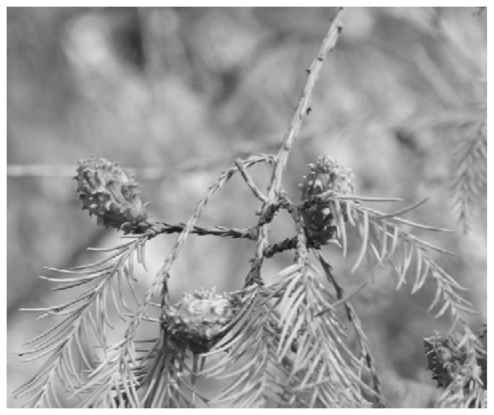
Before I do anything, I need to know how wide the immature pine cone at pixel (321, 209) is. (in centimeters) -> Approximately 1.8 cm
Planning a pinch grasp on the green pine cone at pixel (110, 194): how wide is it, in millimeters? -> Approximately 22 mm
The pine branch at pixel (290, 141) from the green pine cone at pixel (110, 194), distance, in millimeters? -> Approximately 75 mm
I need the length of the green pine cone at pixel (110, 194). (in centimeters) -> Approximately 3.6 cm
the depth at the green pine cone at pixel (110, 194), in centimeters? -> Approximately 43.4 cm
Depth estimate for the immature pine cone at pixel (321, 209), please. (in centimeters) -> Approximately 39.7 cm
